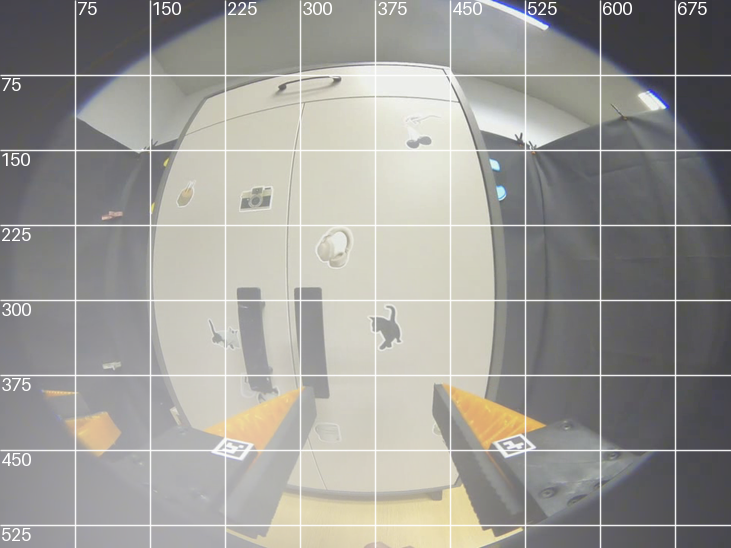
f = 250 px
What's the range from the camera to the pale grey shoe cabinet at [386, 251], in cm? 28.1 cm
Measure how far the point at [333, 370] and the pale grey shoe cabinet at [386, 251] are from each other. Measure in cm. 17.7 cm
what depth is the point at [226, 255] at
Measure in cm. 28.8 cm
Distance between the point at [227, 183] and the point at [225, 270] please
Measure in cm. 14.6 cm
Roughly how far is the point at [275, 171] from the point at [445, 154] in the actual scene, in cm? 23.1 cm
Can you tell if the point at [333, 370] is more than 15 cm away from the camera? yep
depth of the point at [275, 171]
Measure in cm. 29.1 cm
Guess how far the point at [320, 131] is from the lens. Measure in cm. 29.1 cm
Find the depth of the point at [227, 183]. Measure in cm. 29.3 cm
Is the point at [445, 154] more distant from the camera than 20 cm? yep
